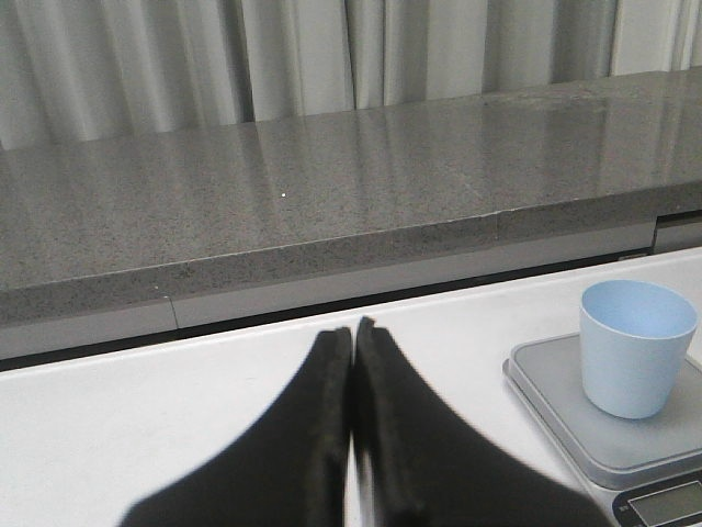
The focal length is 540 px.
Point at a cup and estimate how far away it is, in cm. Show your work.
Pixel: (637, 324)
Opposite edges: (638, 281), (638, 417)
Size in pixels = 417 - 281 = 136 px
Physical size ~ 10.1 cm
Depth = focal length * physical size / size in pixels = 540 * 10.1 / 136 = 40.1 cm
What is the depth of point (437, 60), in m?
1.204
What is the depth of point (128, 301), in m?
0.575
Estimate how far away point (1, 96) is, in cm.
100.0
